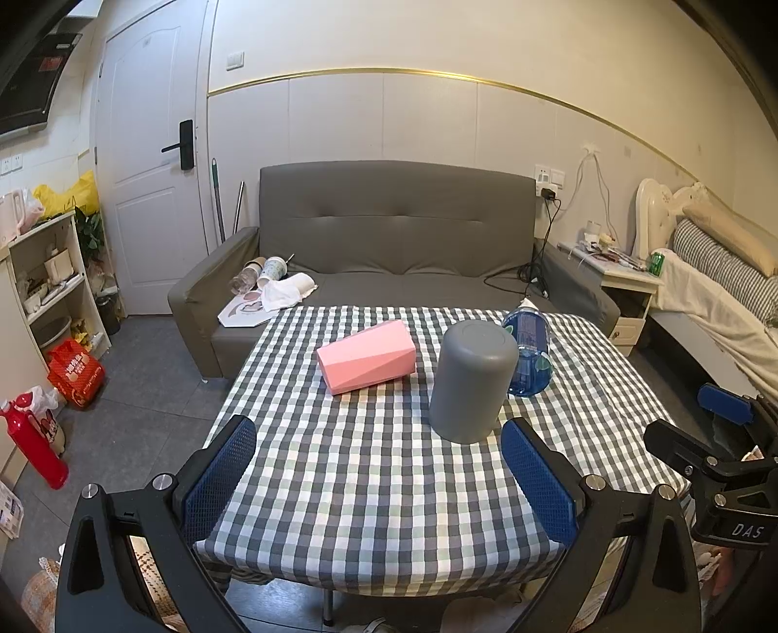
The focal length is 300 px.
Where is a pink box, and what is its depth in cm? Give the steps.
Location: (377, 354)
Endpoints: (323, 375), (413, 341)
Span in the image = √((413 − 323)² + (375 − 341)²) = 96 px
Actual span ≈ 9.8 cm
Distance = focal length × actual span / span in the image = 300 × 9.8 / 96 = 30.6 cm
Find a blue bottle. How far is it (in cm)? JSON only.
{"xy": [528, 326], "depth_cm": 32.6}
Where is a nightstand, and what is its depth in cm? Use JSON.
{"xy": [633, 288], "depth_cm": 93.5}
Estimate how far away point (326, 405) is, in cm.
30.6
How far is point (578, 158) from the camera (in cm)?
99.7
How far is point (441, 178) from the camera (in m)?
1.04
